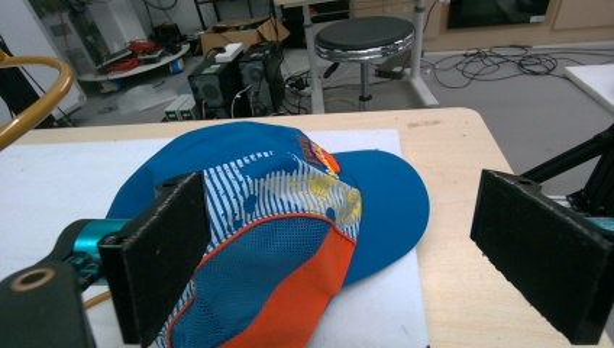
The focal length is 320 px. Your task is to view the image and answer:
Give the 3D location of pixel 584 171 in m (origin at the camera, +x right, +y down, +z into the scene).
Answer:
(1.068, -0.006, 1.203)

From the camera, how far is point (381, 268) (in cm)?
23.1

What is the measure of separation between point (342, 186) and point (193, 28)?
3279mm

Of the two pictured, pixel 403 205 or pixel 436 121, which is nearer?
pixel 403 205

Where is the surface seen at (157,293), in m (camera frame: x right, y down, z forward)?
(-0.033, 0.026, 0.068)

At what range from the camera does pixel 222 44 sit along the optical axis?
2309 mm

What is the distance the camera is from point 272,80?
5.827ft

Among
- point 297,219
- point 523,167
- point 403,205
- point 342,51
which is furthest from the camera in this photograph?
point 523,167

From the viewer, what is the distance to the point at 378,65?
213.1 centimetres

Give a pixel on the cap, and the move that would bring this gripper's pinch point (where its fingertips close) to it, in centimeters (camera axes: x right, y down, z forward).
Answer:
(290, 218), offset (-1.8, 1.9, 6.7)

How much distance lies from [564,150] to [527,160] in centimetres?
17.0

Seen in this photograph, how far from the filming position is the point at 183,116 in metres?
1.721

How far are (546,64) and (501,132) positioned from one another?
2.866 ft

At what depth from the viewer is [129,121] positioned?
2.022 meters

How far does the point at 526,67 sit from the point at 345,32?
154.2 centimetres

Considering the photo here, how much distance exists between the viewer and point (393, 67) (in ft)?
6.758

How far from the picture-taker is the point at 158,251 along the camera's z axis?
6.9cm

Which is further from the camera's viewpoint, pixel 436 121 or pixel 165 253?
pixel 436 121
